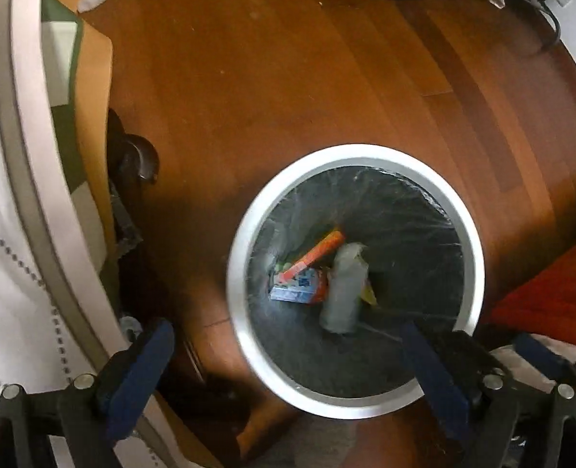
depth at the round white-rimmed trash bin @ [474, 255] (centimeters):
25.5
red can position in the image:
No red can visible.
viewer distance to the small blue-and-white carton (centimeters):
43.5
